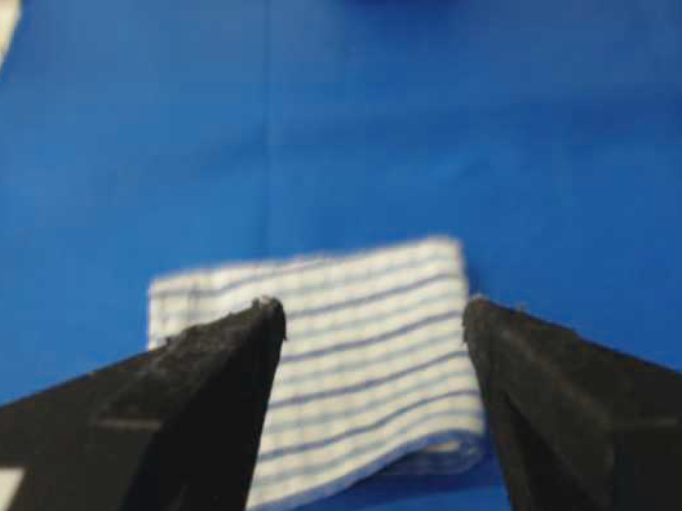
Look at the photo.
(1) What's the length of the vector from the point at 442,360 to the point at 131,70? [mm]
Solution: The segment joining the point at 442,360 and the point at 131,70 has a length of 374 millimetres.
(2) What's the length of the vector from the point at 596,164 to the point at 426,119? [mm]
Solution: The segment joining the point at 596,164 and the point at 426,119 has a length of 121 millimetres.
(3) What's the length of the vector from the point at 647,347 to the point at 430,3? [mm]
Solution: The segment joining the point at 647,347 and the point at 430,3 has a length of 361 millimetres.
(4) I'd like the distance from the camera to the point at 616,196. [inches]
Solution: The range from the camera to the point at 616,196 is 20.4 inches.
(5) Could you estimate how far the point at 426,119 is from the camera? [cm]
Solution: The camera is separated from the point at 426,119 by 58.8 centimetres.
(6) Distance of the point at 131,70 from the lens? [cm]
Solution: The distance between the lens and the point at 131,70 is 66.4 centimetres.
